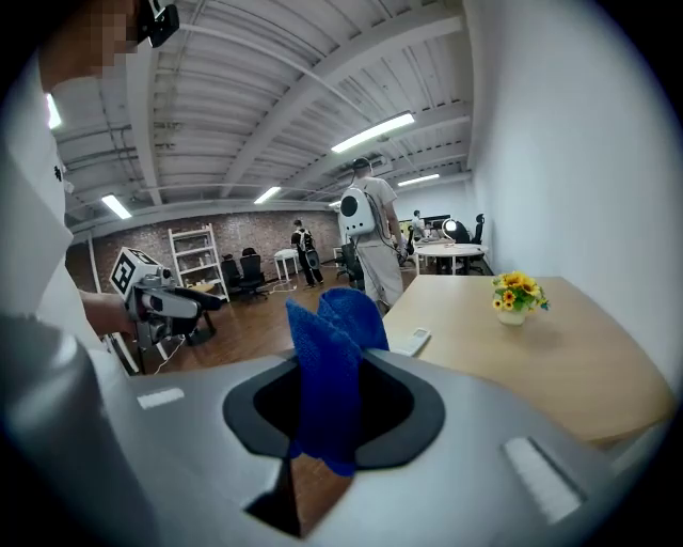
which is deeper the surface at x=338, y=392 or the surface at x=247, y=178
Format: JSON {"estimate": "surface at x=247, y=178"}
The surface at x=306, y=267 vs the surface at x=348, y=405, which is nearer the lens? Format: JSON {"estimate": "surface at x=348, y=405"}
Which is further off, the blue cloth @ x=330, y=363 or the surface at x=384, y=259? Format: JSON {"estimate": "surface at x=384, y=259"}
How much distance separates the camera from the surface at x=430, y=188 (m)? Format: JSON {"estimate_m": 4.51}
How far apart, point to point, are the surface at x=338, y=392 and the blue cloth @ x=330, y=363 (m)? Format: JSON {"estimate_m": 0.02}
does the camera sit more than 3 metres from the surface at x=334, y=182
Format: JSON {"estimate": true}
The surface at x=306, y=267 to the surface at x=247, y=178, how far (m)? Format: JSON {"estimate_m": 2.53}
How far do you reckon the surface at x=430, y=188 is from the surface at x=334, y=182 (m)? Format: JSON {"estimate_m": 3.09}
